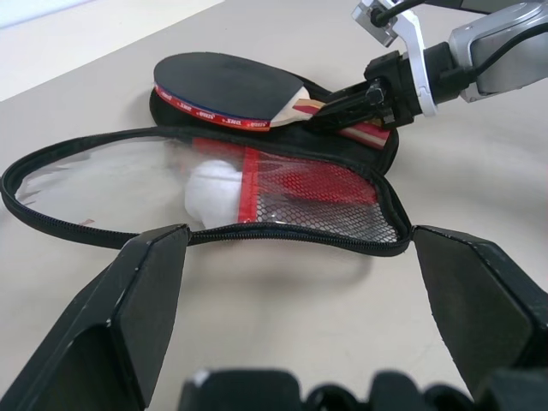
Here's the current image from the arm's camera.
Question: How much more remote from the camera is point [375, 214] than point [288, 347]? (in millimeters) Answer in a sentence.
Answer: Compared with point [288, 347], point [375, 214] is farther from the lens by 47 millimetres.

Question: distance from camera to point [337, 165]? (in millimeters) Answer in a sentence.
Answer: The camera sees point [337, 165] at a depth of 286 millimetres.

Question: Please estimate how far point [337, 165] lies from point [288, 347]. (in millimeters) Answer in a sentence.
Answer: The actual distance between point [337, 165] and point [288, 347] is close to 154 millimetres.

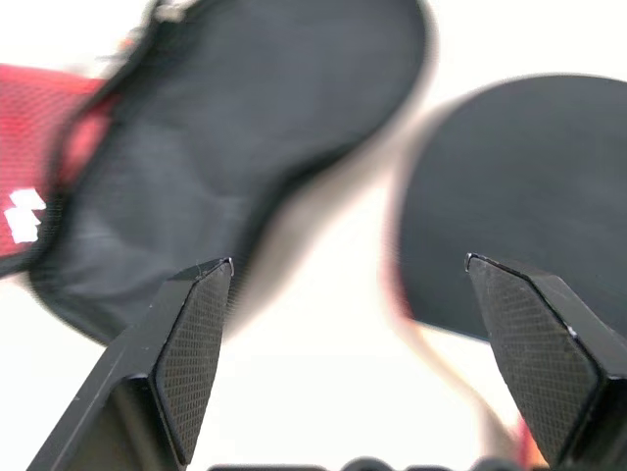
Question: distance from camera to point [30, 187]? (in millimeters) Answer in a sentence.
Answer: The camera sees point [30, 187] at a depth of 220 millimetres.

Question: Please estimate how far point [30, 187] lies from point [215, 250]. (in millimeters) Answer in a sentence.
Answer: The actual distance between point [30, 187] and point [215, 250] is close to 119 millimetres.

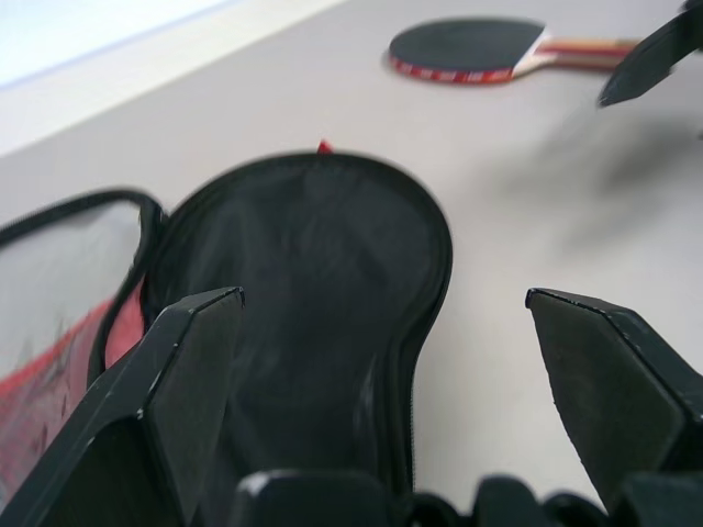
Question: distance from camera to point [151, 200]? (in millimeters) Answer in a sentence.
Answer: The camera sees point [151, 200] at a depth of 306 millimetres.

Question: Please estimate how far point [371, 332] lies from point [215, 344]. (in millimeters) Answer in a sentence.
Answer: The actual distance between point [371, 332] and point [215, 344] is close to 135 millimetres.

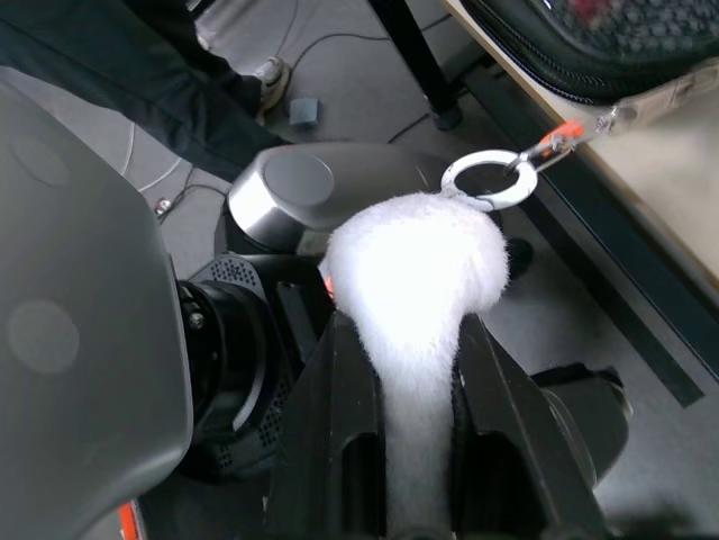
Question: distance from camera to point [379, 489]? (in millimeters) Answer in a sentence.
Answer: The camera sees point [379, 489] at a depth of 61 millimetres.

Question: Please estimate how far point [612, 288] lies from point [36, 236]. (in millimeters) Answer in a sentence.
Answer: The actual distance between point [612, 288] and point [36, 236] is close to 916 millimetres.

